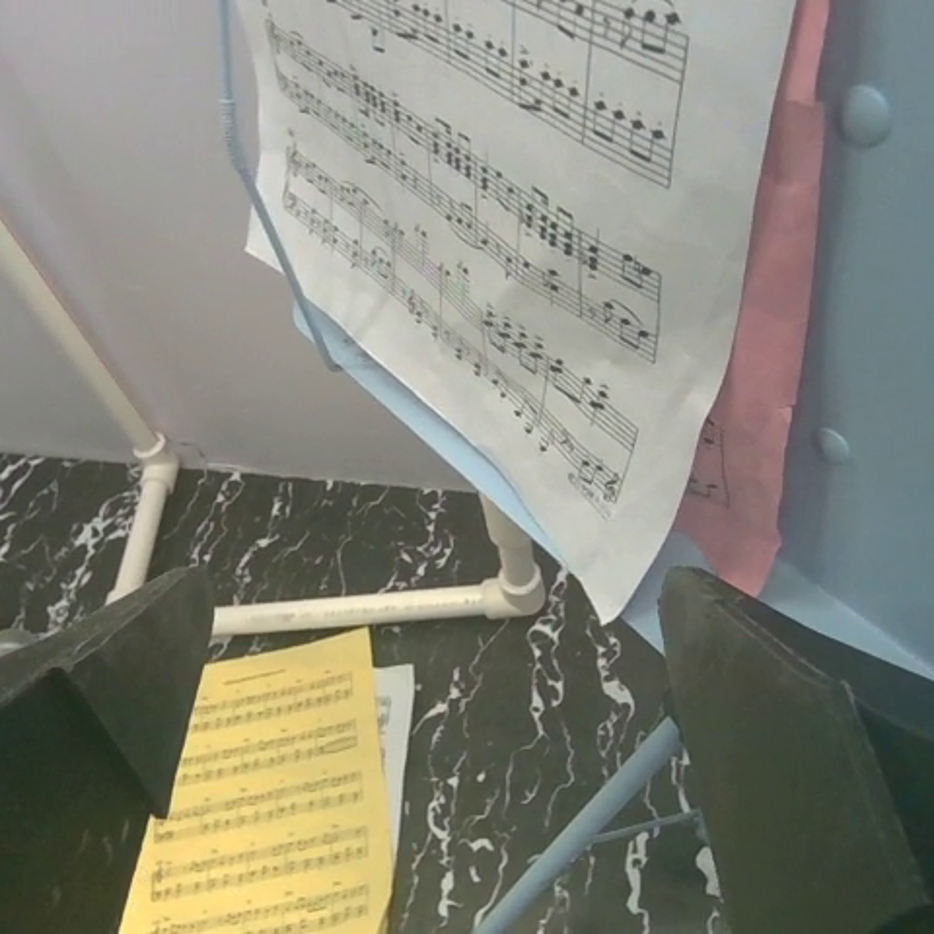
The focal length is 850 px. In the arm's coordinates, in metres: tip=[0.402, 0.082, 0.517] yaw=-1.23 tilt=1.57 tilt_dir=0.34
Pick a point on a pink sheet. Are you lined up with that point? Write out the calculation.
Pink sheet: at (732, 495)
Where the gripper would land, going straight down: below the image
Gap right in the image ≈ 0.060 m
Gap up in the image ≈ 0.032 m
Image right, in the arm's axes = (cos(yaw), sin(yaw)) = (cos(-1.23), sin(-1.23)) = (0.334, -0.942)
Image up, in the arm's axes = (-sin(yaw), cos(yaw)) = (0.942, 0.334)
Move = gap right * image right + gap up * image up = 0.060 * (0.334, -0.942) + 0.032 * (0.942, 0.334) = (0.050, -0.046) m
Target = tip + move = (0.402, 0.082) + (0.050, -0.046) = (0.452, 0.036) m
Distance to move = sqrt(0.050^2 + (-0.046)^2) = 0.068 m
Lined up (within 0.02 m)? 0.068 >= 0.02, so no
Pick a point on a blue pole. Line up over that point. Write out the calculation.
Blue pole: at (658, 748)
Where the gripper would land, going straight down: below the image
Gap right in the image ≈ 0.049 m
Gap up in the image ≈ 0.070 m
Image right, in the arm's axes = (cos(yaw), sin(yaw)) = (cos(-1.23), sin(-1.23)) = (0.334, -0.942)
Image up, in the arm's axes = (-sin(yaw), cos(yaw)) = (0.942, 0.334)
Move = gap right * image right + gap up * image up = 0.049 * (0.334, -0.942) + 0.070 * (0.942, 0.334) = (0.082, -0.023) m
Target = tip + move = (0.402, 0.082) + (0.082, -0.023) = (0.484, 0.059) m
Distance to move = sqrt(0.082^2 + (-0.023)^2) = 0.085 m
Already lined up (within 0.02 m)? 0.085 >= 0.02, so no
